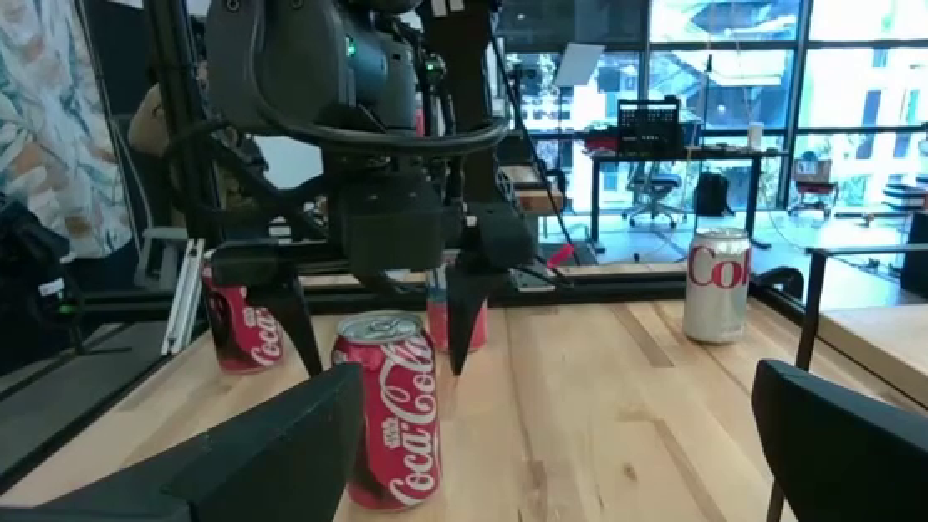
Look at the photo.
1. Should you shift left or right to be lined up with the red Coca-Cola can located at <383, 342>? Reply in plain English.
My answer: left.
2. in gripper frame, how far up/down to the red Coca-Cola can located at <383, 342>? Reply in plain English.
It's 87mm down in the gripper's frame.
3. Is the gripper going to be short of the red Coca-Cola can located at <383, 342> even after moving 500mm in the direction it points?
no
